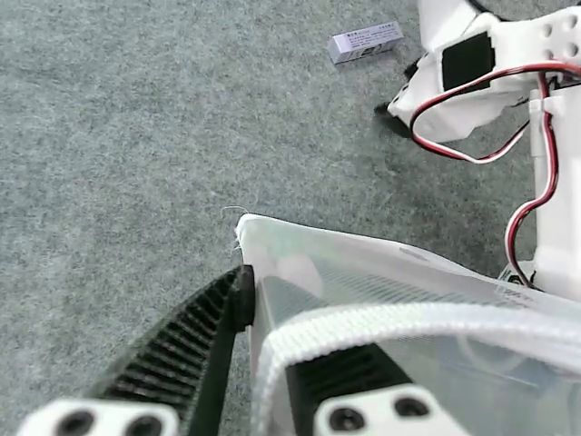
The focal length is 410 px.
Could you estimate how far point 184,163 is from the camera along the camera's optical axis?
10.28 inches

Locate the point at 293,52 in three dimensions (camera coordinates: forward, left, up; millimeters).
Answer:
(281, -10, 110)

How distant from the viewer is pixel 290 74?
27.9 centimetres

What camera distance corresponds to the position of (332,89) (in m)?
0.284

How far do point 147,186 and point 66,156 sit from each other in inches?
1.94

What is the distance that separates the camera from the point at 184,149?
26.2 centimetres

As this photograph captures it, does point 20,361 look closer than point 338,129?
Yes

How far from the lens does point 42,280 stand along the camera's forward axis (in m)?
0.240

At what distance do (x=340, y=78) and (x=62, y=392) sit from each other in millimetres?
263

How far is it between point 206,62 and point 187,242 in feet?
0.386

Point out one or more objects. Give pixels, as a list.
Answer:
- white see-through pouch [399, 292]

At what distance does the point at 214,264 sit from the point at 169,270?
0.028m

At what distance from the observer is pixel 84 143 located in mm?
250

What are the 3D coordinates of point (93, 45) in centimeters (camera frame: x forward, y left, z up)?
(25.5, 11.4, 10.3)

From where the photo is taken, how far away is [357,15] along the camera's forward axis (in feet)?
0.957

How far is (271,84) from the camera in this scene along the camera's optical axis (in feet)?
0.905

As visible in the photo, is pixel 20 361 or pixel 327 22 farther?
pixel 327 22

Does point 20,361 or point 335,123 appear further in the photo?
point 335,123
